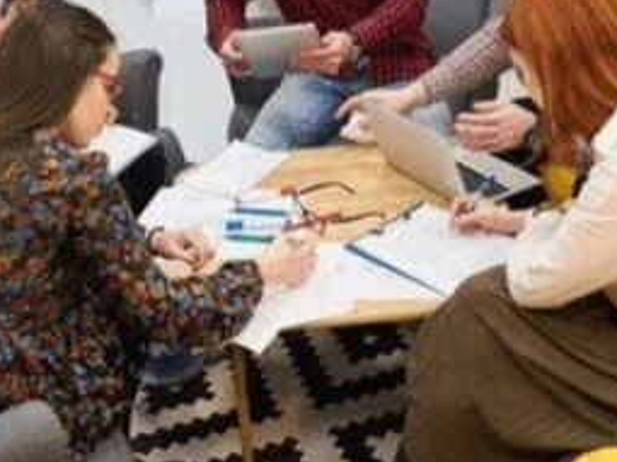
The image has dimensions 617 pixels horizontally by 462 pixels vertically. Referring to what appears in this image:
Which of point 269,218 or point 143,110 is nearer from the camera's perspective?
point 269,218

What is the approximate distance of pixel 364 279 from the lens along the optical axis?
81.1 inches

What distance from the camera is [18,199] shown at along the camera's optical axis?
163 cm

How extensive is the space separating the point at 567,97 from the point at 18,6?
1345 mm

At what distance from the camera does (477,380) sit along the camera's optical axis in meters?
1.81

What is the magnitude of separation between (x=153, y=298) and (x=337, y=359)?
1054mm

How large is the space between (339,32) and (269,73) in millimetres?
243

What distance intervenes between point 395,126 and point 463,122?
0.69ft

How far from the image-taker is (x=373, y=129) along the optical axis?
97.6 inches

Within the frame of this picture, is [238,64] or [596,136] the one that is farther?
[238,64]

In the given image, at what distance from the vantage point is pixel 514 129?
244cm

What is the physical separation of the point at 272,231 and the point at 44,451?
0.80 metres

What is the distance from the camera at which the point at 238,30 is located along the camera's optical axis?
3128 mm

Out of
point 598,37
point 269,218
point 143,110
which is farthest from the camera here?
point 143,110

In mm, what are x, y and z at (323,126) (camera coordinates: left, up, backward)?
(-40, 289, -3002)

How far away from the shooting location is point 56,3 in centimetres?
184

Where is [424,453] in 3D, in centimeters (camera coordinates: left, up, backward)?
(-20, -38, -190)

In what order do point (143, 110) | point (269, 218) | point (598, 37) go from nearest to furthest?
point (598, 37) < point (269, 218) < point (143, 110)

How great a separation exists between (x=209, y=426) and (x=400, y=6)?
1214mm

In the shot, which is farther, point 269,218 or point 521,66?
point 269,218

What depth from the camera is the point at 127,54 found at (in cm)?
299

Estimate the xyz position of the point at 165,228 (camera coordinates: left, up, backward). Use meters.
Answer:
(0.29, 0.01, -2.26)

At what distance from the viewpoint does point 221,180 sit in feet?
8.06
